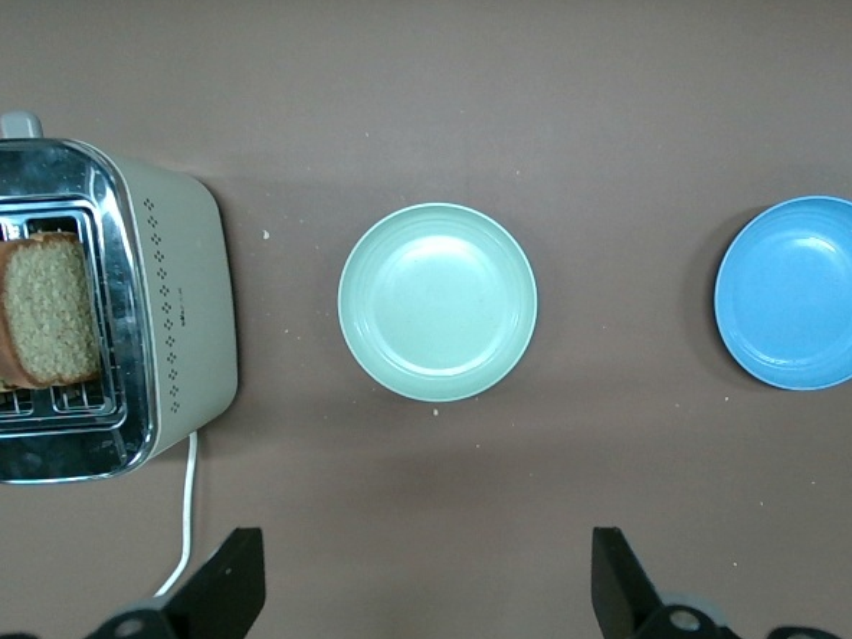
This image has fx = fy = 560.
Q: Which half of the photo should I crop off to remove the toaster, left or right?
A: left
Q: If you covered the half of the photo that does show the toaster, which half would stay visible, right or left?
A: right
